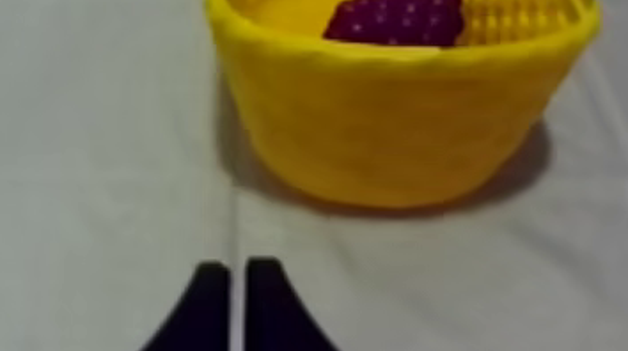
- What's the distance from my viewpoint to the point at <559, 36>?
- 10.1 inches
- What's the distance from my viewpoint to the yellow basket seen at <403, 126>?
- 10.6 inches
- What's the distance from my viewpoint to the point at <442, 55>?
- 9.5 inches
